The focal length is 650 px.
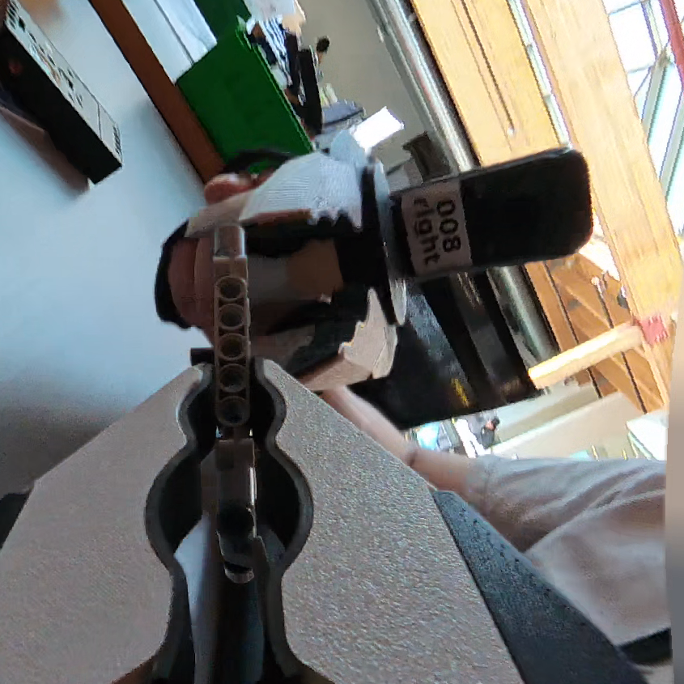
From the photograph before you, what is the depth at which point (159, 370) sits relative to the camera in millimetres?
392

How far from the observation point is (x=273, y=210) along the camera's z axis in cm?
19.4

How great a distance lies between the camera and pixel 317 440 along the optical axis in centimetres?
10.6

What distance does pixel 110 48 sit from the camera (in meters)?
0.700

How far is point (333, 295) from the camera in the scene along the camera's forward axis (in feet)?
0.937

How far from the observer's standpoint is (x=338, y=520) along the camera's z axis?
89 mm

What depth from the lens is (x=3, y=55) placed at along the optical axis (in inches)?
14.78

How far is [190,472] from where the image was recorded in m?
0.101
